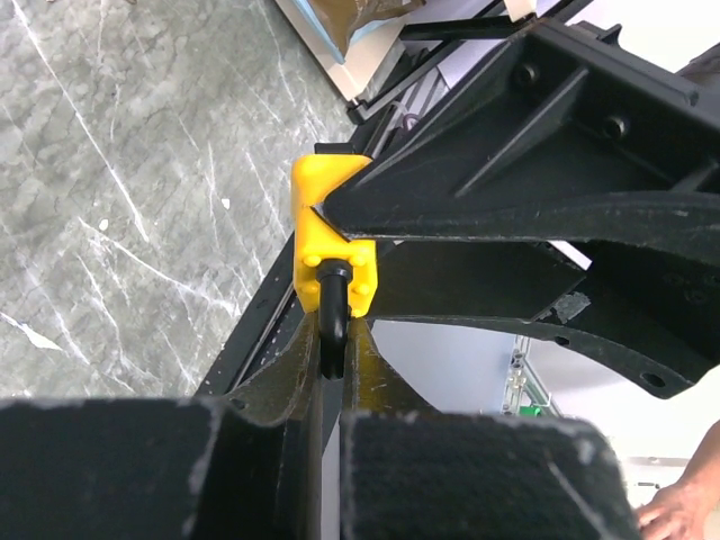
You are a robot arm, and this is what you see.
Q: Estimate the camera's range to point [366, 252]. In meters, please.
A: 0.123 m
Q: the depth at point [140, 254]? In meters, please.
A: 0.331 m
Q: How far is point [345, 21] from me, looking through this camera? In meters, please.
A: 0.449 m
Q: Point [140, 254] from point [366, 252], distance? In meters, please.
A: 0.268 m
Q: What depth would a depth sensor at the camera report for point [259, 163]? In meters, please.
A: 0.427 m
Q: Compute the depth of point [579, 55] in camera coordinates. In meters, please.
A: 0.113 m
